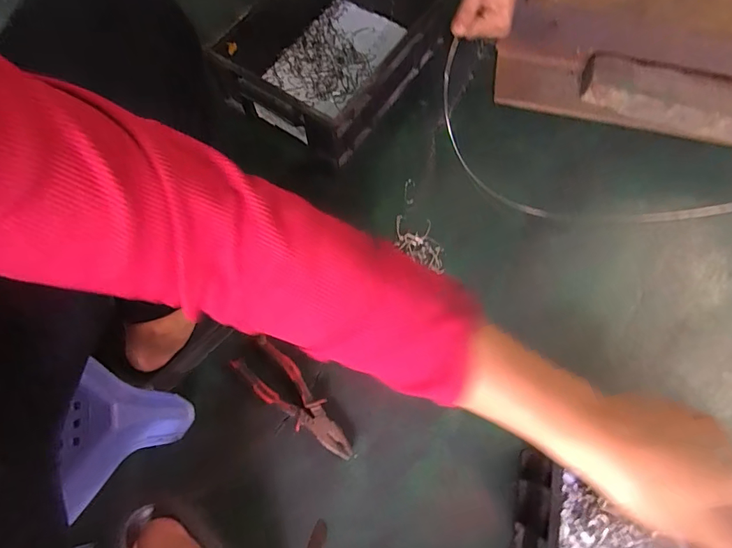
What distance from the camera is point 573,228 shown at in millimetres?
693

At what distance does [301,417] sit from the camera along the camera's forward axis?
590 millimetres

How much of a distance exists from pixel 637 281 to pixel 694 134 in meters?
0.292

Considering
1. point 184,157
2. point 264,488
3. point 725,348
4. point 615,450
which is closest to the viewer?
point 184,157

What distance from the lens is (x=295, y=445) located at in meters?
0.590

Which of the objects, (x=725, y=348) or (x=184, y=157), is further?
(x=725, y=348)

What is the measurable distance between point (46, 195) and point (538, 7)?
67.4 centimetres

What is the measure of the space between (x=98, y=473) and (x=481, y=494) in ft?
1.479

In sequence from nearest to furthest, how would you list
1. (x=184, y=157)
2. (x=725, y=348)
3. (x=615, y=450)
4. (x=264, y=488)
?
1. (x=184, y=157)
2. (x=615, y=450)
3. (x=264, y=488)
4. (x=725, y=348)

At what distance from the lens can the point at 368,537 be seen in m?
0.567

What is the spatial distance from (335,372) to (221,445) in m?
0.174

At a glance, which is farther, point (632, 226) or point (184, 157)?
point (632, 226)

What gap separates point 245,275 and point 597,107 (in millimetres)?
787

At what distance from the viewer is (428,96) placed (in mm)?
789

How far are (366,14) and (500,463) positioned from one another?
78.6 cm

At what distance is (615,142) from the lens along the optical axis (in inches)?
29.61

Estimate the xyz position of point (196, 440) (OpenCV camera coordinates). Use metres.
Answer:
(-0.220, 0.217, 0.577)

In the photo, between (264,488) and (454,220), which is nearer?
(264,488)

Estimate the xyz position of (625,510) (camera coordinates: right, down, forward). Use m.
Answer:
(0.135, 0.123, 0.231)

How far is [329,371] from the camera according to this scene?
24.29 inches

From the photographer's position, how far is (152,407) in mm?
525

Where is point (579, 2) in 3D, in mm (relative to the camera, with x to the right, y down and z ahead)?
(294, -374, 610)

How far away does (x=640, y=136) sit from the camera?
0.758m
